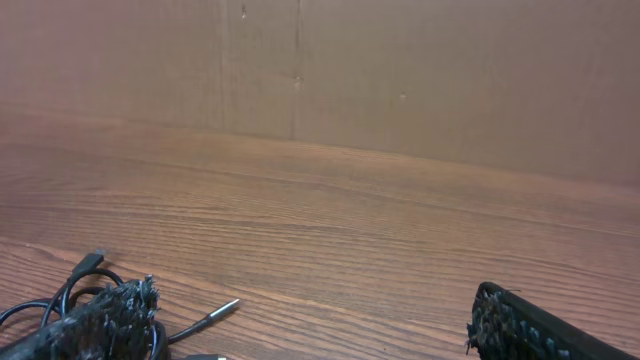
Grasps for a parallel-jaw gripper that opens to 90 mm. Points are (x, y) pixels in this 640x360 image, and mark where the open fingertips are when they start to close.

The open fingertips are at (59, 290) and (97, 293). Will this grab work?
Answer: Yes

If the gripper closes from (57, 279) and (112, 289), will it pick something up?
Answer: Yes

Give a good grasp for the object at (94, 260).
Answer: [[48, 335], [108, 258]]

